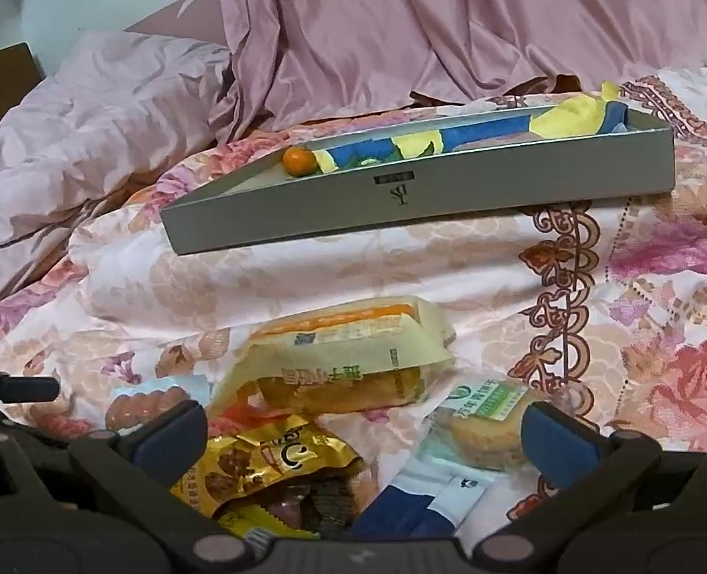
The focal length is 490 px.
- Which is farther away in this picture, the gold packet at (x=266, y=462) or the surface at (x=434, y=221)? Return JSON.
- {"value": "surface at (x=434, y=221)"}
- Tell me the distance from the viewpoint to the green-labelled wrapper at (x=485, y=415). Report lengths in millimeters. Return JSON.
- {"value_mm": 218}
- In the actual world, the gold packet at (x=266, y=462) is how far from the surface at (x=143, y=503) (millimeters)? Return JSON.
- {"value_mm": 187}
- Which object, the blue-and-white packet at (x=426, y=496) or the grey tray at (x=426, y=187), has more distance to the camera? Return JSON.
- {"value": "grey tray"}
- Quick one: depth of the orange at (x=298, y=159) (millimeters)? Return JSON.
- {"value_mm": 521}
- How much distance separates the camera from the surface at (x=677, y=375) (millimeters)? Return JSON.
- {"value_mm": 221}
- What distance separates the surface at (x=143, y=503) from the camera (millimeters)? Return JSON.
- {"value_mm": 64}
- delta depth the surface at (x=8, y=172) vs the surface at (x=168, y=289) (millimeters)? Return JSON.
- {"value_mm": 281}
